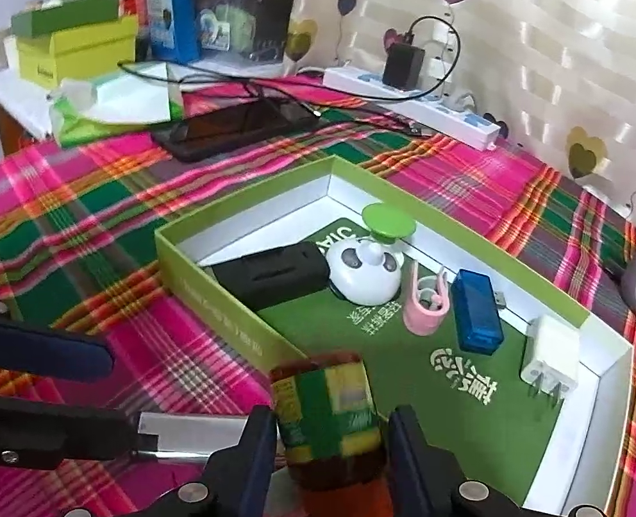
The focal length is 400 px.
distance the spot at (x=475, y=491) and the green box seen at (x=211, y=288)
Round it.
0.13 metres
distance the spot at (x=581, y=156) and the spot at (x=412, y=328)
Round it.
0.45 metres
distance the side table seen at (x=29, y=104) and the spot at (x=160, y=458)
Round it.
0.56 metres
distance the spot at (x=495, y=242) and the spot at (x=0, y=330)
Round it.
0.32 metres
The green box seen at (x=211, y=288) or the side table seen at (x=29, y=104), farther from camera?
the side table
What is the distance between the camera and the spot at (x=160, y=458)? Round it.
0.13 metres
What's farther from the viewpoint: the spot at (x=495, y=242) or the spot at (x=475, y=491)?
the spot at (x=495, y=242)
